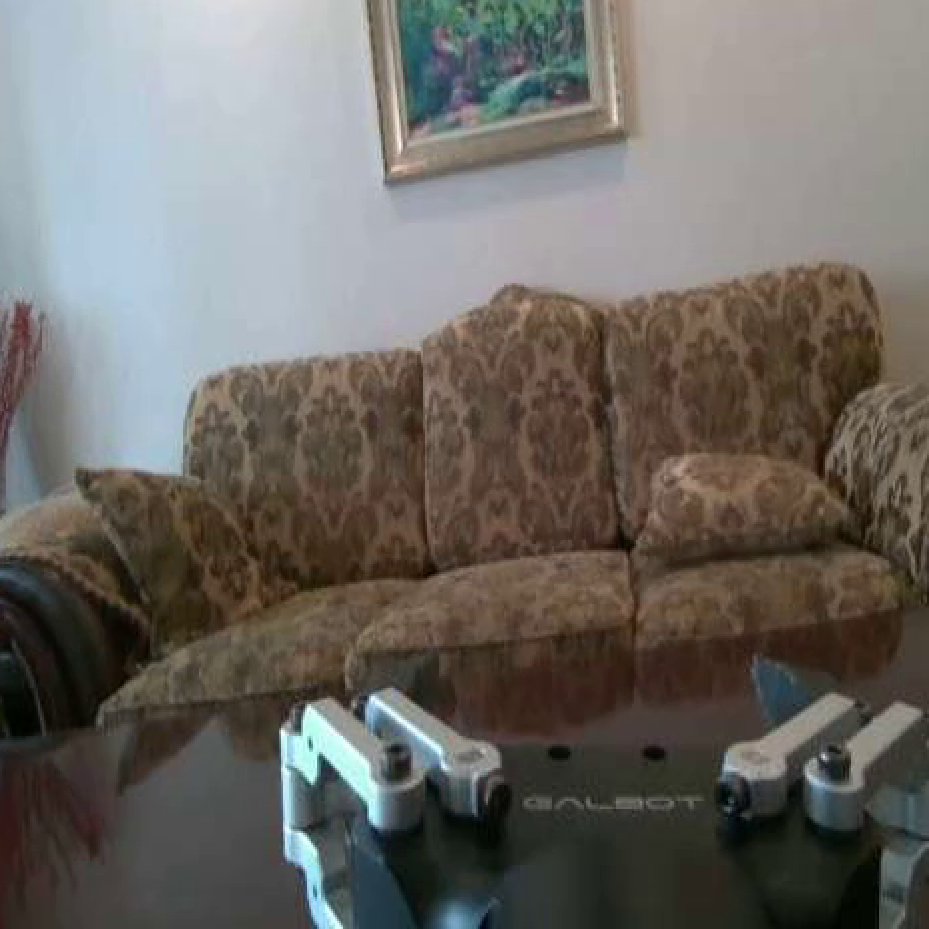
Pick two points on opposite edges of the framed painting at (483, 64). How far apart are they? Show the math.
Physical size ≈ 77.8 cm
Edge pixels: (375, 74), (617, 53)
Size in the image = √((617 − 375)² + (74 − 53)²) = 243 px
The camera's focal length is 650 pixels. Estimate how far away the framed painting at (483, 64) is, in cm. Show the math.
Distance from the camera = focal length × physical size ÷ size in the image = 650 × 77.8 ÷ 243 = 208.1 cm
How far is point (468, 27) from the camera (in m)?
2.07
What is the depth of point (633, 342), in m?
1.81
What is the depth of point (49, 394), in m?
2.29
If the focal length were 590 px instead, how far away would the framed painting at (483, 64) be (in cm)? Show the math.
Distance from the camera = focal length × physical size ÷ size in the image = 590 × 77.8 ÷ 243 = 188.9 cm
